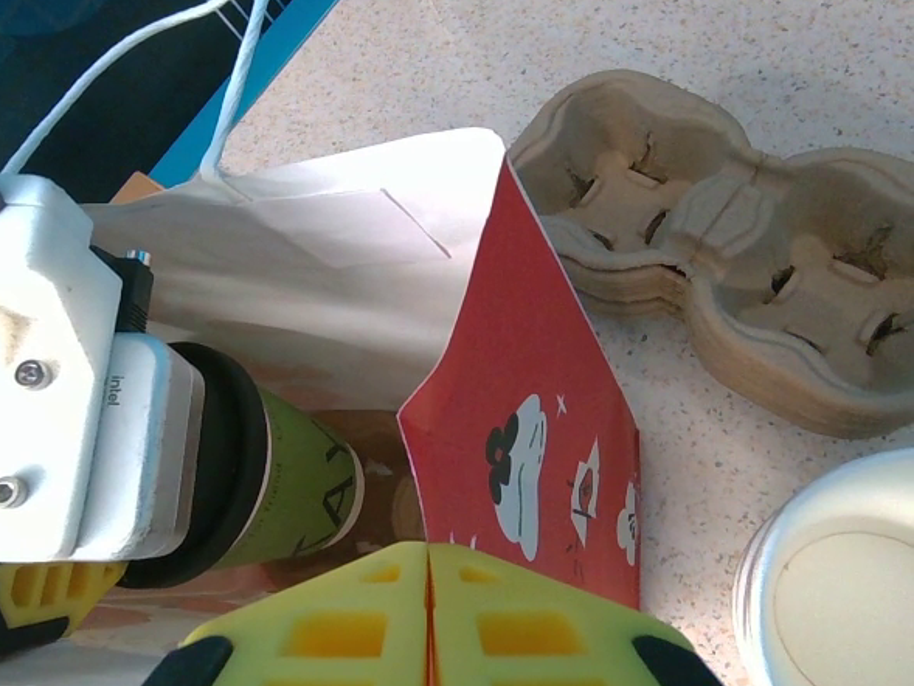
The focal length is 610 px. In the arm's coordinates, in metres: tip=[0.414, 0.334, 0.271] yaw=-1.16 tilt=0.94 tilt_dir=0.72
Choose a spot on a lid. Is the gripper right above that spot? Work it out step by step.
Lid: pixel (826, 592)
Where the gripper would land: (616, 600)
Offset right in the image ≈ 0.081 m
Offset up in the image ≈ 0.001 m
Image right, in the arm's axes = (cos(yaw), sin(yaw)) = (cos(-1.16), sin(-1.16)) = (0.399, -0.917)
Image up, in the arm's axes = (-sin(yaw), cos(yaw)) = (0.917, 0.399)
Move = offset right × image right + offset up × image up = 0.081 × (0.399, -0.917) + 0.001 × (0.917, 0.399) = (0.033, -0.074) m
Target = tip + move = (0.414, 0.334) + (0.033, -0.074) = (0.447, 0.260) m
Length of the move = √(0.033² + (-0.074)²) = 0.081 m
Lined up (within 0.02 m)? 0.081 ≥ 0.02, so no
